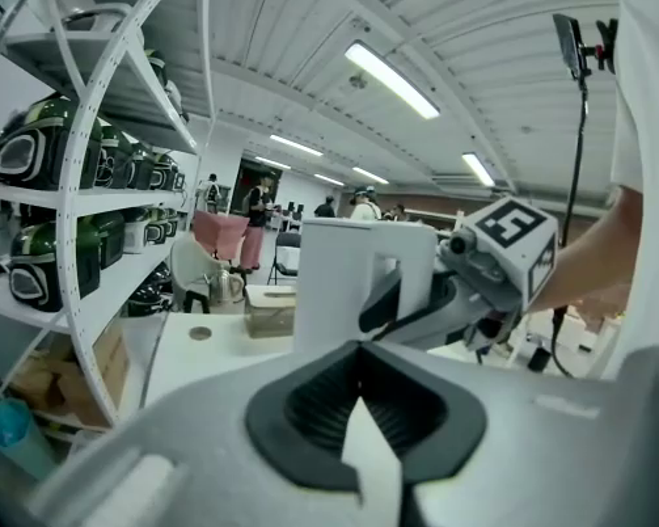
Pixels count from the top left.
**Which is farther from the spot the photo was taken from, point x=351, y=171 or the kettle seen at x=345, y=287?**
Point x=351, y=171.

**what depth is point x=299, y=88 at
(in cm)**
Approx. 233.3 cm.

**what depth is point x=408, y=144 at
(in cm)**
Approx. 324.9 cm.

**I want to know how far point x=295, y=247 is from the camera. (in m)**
Approx. 2.513 m.

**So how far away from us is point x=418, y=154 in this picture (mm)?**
Approx. 3512 mm.

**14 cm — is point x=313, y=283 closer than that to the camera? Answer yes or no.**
No.

